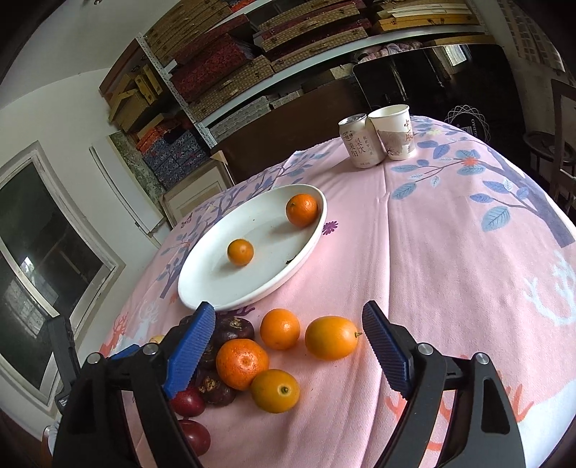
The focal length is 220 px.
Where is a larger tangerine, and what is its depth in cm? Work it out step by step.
Pixel: (301, 210)
Endpoints: (298, 194), (307, 227)
Span in the image = √((307 - 298)² + (227 - 194)²) = 34 px
Physical span ≈ 4.6 cm
Distance from the camera = focal length · physical span / span in the image = 220 · 4.6 / 34 = 29.8 cm
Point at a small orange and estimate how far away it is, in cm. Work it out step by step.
Pixel: (240, 252)
Endpoints: (230, 262), (250, 242)
Span in the image = √((250 - 230)² + (262 - 242)²) = 28 px
Physical span ≈ 3.8 cm
Distance from the camera = focal length · physical span / span in the image = 220 · 3.8 / 28 = 29.9 cm
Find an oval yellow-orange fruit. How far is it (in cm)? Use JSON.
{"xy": [331, 337], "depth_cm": 14.6}
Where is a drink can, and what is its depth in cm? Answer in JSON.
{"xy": [360, 142], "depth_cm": 32.8}
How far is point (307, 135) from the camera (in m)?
1.057
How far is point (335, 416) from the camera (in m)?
0.120
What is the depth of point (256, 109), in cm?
106.4
